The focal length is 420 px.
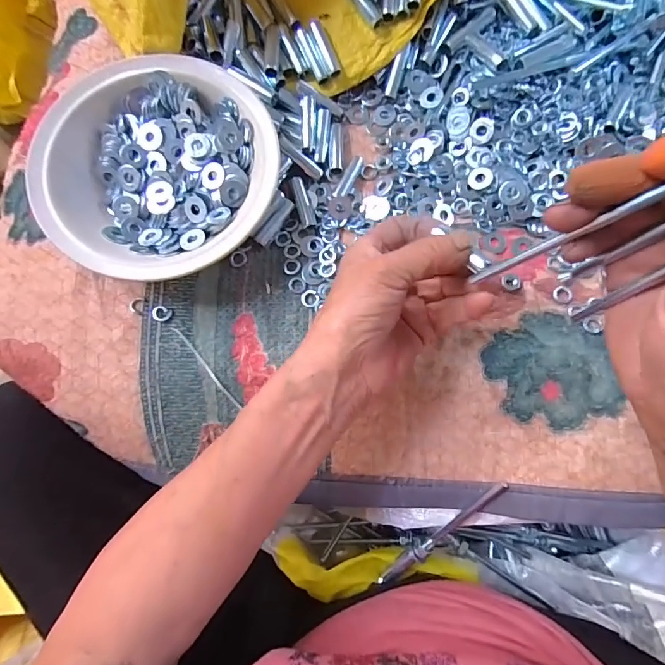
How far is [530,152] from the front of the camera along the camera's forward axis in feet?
1.07

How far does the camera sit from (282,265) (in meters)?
0.33

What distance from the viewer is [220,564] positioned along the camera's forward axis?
243 mm

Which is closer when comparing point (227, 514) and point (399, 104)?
point (227, 514)

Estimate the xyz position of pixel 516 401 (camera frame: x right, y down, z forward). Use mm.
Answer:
(133, 50, 304)

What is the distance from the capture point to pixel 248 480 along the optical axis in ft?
0.78

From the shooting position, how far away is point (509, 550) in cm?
39.4

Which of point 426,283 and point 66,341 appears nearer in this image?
point 426,283

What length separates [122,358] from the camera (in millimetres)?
313

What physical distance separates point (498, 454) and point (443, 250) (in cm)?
16.5

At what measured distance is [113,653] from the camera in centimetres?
22.1

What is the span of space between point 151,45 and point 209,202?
0.412ft

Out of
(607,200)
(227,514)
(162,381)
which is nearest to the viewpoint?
(607,200)

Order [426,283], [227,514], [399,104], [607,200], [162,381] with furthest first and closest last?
[399,104]
[162,381]
[426,283]
[227,514]
[607,200]

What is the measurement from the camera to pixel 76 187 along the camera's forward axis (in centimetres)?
30.7

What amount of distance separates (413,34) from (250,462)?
339mm

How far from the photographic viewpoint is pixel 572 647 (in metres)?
0.29

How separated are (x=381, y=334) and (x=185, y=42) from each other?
27.7cm

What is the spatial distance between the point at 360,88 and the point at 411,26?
0.189 feet

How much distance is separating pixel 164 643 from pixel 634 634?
34.4 cm

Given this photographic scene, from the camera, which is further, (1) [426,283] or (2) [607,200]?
(1) [426,283]

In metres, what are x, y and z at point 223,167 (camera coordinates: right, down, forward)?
(-0.080, -0.121, 0.309)

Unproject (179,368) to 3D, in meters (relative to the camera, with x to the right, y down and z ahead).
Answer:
(-0.115, 0.027, 0.315)
